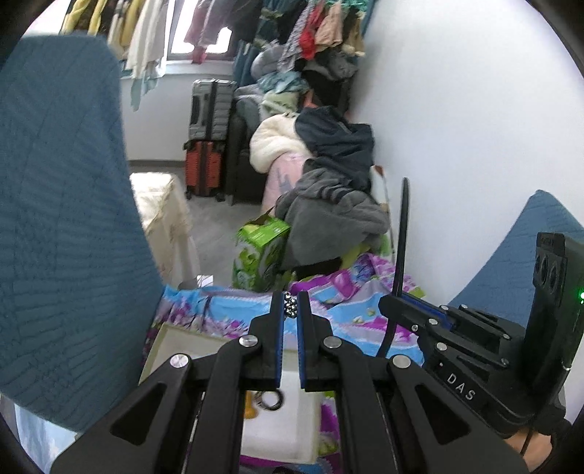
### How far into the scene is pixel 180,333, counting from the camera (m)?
Close to 0.304 m.

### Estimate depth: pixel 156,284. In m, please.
Maybe 0.383 m.

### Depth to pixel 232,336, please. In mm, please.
The depth is 404 mm.

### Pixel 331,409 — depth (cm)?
That's 30.9 cm.

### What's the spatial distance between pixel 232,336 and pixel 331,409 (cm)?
~23.7 cm

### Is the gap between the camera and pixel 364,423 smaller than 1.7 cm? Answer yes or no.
no

